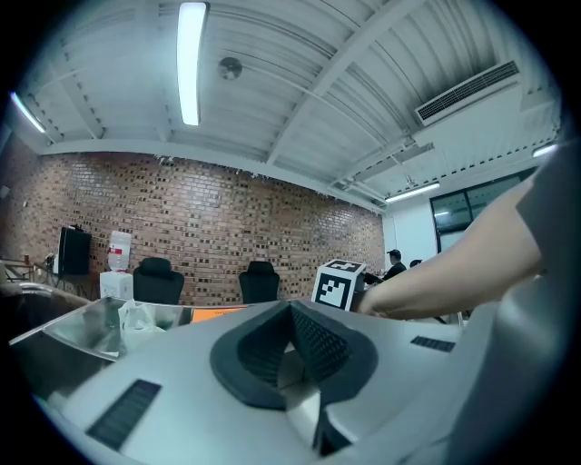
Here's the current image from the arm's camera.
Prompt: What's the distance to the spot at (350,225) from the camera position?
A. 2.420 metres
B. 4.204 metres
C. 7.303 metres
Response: B

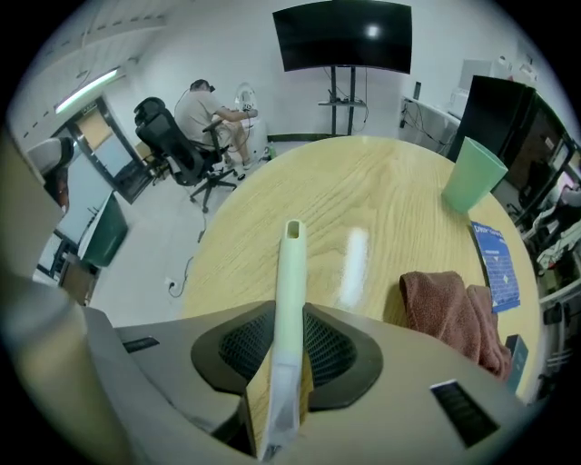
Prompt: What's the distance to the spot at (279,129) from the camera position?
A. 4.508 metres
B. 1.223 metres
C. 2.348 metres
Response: C

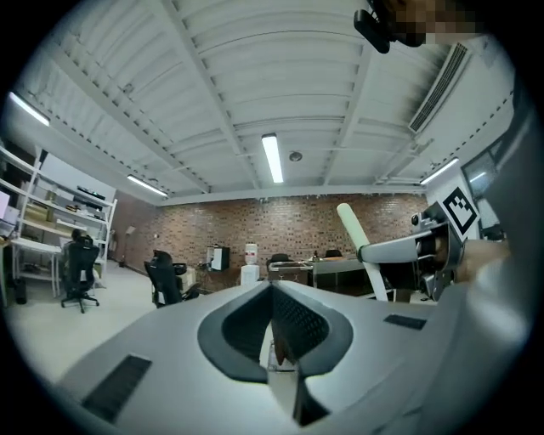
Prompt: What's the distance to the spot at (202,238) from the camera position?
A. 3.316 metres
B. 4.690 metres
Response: B

